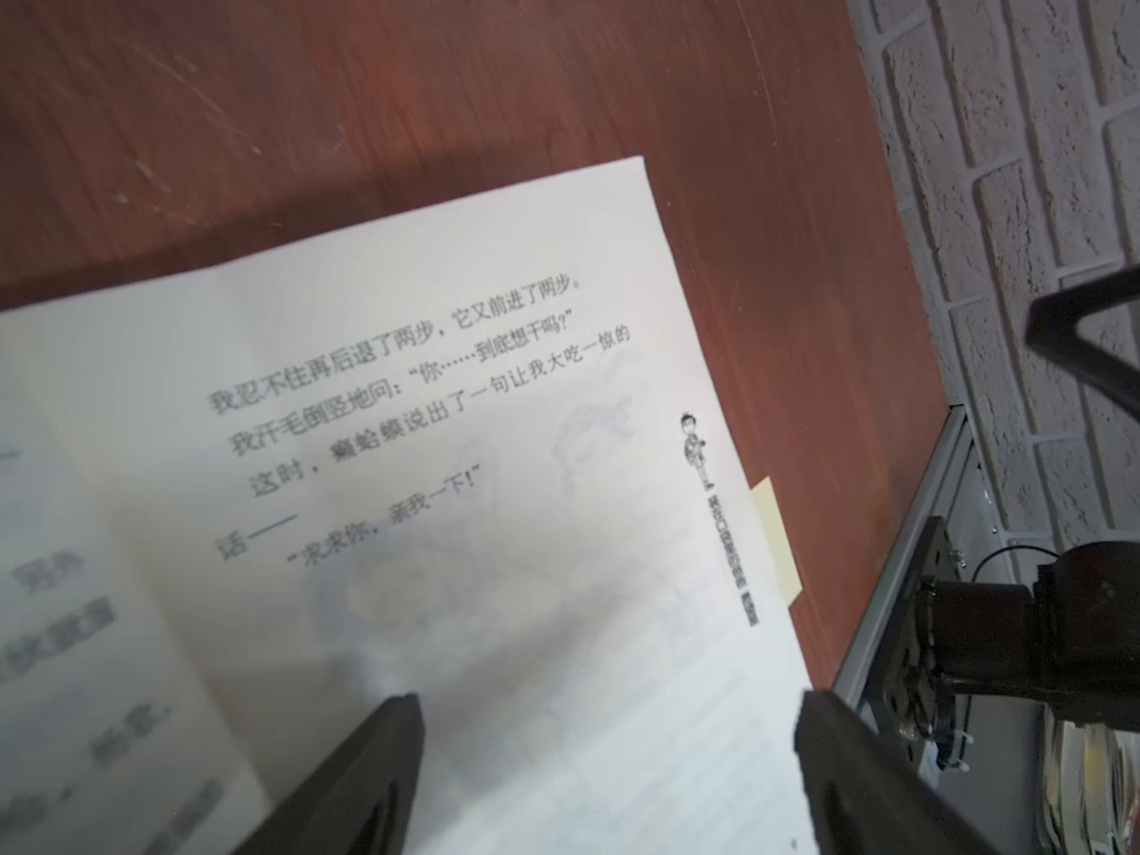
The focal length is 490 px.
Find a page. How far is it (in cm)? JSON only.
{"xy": [394, 428], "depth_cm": 11.3}
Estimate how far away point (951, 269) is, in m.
0.509
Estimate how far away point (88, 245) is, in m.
0.092
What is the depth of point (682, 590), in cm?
15.6
